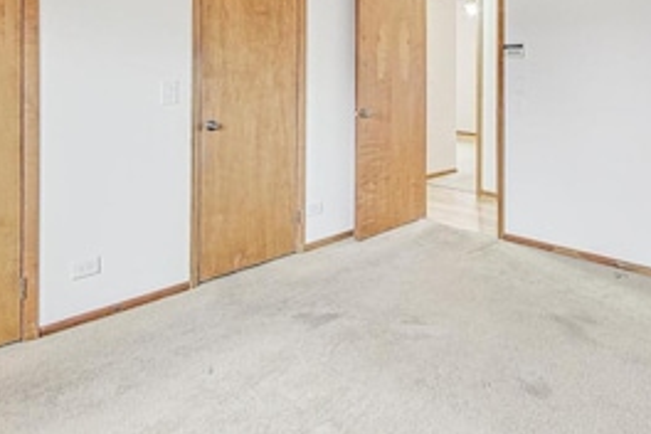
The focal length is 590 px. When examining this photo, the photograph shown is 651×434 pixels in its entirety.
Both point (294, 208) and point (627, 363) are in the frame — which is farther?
point (294, 208)

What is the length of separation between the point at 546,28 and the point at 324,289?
235 cm

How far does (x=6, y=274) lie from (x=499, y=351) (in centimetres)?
238

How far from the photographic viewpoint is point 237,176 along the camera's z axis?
3.92 metres

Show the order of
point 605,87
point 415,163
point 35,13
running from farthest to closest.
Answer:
point 415,163 > point 605,87 > point 35,13

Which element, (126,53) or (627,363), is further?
(126,53)

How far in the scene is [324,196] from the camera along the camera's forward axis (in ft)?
14.7

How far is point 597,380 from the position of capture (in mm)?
2587

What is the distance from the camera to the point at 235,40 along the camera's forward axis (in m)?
3.70

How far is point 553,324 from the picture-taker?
123 inches

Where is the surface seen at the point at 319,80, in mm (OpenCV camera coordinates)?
(-29, -1028, 4251)

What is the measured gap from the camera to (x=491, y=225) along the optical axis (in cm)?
504

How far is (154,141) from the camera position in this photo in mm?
3529

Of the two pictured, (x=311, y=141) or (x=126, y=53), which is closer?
(x=126, y=53)

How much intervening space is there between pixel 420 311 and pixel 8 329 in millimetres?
2028

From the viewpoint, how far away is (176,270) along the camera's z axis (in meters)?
3.76

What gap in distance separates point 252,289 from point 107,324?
0.79 m

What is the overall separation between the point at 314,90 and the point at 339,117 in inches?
12.4

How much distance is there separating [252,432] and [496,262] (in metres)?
2.26

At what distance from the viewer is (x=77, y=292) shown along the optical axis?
134 inches

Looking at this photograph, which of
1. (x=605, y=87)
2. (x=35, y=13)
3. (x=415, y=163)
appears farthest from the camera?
(x=415, y=163)

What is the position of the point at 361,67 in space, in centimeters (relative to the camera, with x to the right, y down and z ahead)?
(28, -114, 431)

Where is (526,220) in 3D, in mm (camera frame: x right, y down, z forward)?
(1522, -1, 4366)
